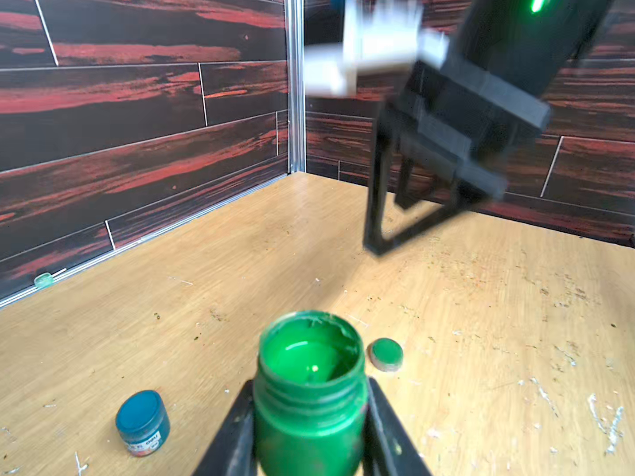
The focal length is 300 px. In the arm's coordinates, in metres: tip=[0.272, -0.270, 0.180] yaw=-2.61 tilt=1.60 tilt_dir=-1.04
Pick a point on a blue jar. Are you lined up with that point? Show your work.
Blue jar: at (143, 421)
Going straight down, the gripper lands at: (305, 391)
Gap right in the picture ≈ -0.128 m
Gap up in the picture ≈ 0.079 m, ignoring height (the point only appears below the landing spot because of the viewpoint)
Picture right, in the arm's axes = (cos(yaw), sin(yaw)) = (cos(-2.61), sin(-2.61)) = (-0.862, -0.507)
Picture up, in the arm's axes = (-sin(yaw), cos(yaw)) = (0.507, -0.862)
Move = gap right * picture right + gap up * picture up = -0.128 * (-0.862, -0.507) + 0.079 * (0.507, -0.862) = (0.150, -0.003) m
New position = tip + move = (0.272, -0.270) + (0.150, -0.003) = (0.422, -0.273) m
Length of the move = sqrt(0.150^2 + (-0.003)^2) = 0.150 m
Lined up (within 0.02 m)? 0.150 >= 0.02, so no
